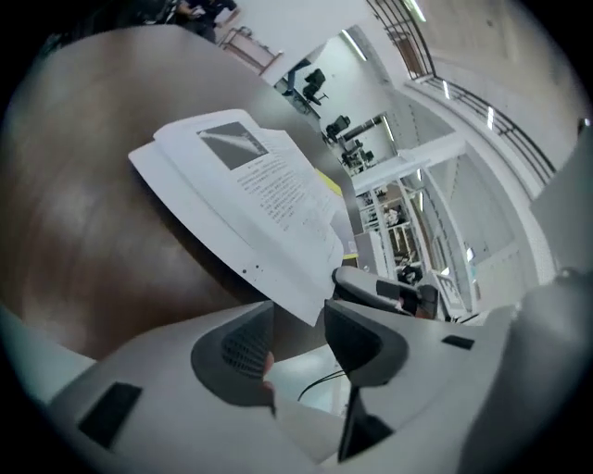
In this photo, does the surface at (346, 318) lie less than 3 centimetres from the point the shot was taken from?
No.
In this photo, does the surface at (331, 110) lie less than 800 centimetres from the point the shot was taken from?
Yes.
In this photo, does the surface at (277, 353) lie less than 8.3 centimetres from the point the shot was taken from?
No.
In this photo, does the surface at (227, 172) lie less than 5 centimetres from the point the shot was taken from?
No.
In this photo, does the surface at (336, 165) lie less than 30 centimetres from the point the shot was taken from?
No.
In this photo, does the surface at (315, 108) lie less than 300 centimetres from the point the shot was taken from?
No.
